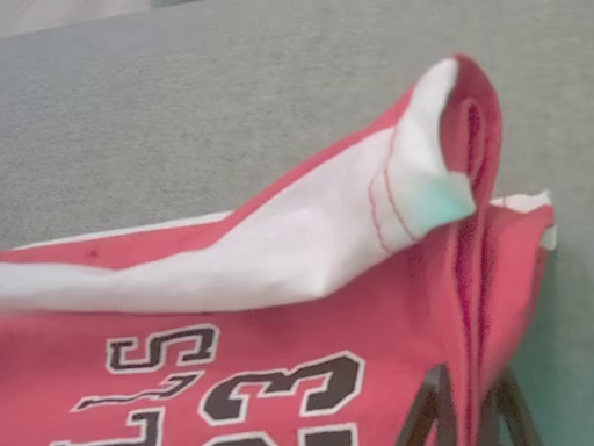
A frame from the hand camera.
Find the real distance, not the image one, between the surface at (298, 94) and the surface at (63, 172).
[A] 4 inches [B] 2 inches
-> A
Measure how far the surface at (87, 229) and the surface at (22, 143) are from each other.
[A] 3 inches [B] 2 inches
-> A
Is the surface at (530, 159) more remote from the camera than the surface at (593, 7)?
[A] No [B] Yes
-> A
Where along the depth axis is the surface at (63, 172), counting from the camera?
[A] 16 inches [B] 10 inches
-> B
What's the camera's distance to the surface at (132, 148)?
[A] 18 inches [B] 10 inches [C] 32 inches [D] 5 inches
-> B
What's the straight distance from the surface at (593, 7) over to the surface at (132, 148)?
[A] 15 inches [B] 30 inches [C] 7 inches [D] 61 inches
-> C
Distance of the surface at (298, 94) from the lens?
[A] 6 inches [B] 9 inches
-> B
